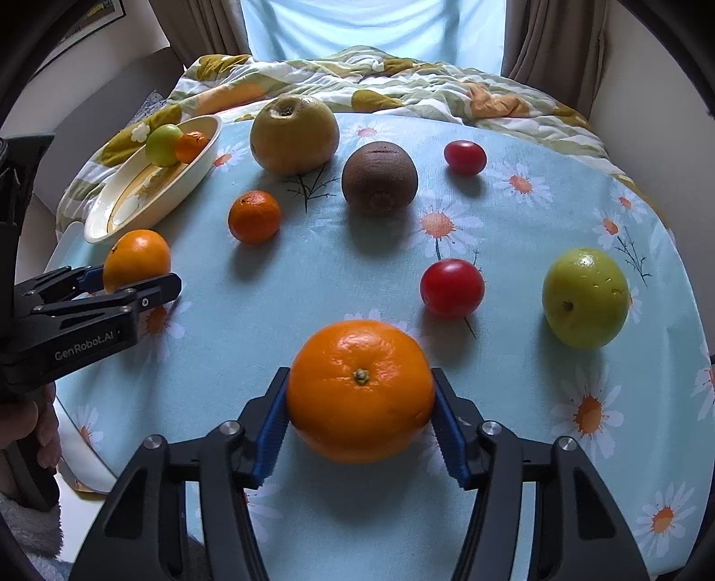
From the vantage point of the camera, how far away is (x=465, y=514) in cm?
9.6

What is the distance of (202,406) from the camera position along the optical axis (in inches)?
5.15

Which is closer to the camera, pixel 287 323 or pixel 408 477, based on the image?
pixel 408 477

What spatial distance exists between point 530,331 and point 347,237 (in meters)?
0.124

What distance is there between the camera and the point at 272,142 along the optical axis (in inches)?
6.55

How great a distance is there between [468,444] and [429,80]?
3.253ft

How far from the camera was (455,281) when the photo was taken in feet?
0.403

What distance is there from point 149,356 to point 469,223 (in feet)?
0.776

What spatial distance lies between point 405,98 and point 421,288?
0.764 metres

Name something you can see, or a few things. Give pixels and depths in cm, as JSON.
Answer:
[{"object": "green apple", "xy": [586, 298], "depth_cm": 9.4}, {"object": "pear", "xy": [294, 134], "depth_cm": 16.4}, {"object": "worktop", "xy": [313, 286], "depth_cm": 15.7}]

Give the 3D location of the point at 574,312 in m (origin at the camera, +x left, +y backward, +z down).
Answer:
(-0.104, -0.102, 0.003)

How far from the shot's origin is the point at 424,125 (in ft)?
0.746

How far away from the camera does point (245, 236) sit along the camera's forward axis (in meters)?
0.160

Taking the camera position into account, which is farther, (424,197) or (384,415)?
(424,197)

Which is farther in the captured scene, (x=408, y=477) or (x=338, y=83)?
(x=338, y=83)

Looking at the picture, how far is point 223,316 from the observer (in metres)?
0.154

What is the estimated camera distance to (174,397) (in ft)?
0.438

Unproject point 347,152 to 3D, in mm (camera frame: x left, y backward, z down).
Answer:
(9, -213, -133)
